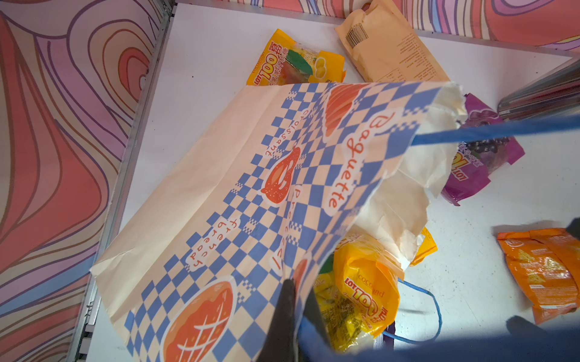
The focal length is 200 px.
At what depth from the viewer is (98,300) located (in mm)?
344

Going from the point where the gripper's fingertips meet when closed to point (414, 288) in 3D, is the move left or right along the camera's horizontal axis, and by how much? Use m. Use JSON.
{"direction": "right", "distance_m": 0.214}

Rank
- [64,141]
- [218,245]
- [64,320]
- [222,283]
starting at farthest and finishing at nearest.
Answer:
[64,320], [64,141], [218,245], [222,283]

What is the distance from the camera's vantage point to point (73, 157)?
0.331 m

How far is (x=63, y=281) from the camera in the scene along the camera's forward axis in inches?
13.23

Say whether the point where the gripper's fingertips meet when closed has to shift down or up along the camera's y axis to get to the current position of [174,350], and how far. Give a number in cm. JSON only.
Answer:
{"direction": "down", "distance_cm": 6.5}

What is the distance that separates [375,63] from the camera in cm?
40.3

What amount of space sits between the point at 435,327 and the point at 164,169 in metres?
0.541

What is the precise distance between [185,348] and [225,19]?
1.776 feet

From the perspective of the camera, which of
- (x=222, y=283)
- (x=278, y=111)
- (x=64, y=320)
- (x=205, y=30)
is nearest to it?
(x=222, y=283)

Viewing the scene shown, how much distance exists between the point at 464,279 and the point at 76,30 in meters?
0.746

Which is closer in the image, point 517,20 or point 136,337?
point 136,337

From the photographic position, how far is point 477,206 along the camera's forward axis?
1.266 ft

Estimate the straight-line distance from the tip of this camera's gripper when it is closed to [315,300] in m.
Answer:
0.023

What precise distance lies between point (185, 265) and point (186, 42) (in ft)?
1.446

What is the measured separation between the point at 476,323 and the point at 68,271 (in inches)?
27.48

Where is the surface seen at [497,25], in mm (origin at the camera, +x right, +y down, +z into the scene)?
(467, -322, 457)

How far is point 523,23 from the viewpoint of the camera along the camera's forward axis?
44.8 cm

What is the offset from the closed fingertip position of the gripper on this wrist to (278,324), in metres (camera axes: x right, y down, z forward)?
(-0.003, -0.005, -0.027)

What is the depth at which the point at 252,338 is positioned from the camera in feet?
0.364

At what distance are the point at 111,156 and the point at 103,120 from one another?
6.5 cm

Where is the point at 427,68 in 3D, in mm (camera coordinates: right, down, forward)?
(281, -209, 417)

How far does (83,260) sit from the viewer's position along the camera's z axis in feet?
1.193

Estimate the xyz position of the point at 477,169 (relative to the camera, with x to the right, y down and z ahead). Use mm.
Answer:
(290, -12, 315)

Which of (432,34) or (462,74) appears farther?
(432,34)

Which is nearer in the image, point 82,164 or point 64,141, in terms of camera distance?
point 64,141

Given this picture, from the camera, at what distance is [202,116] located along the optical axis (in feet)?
1.312
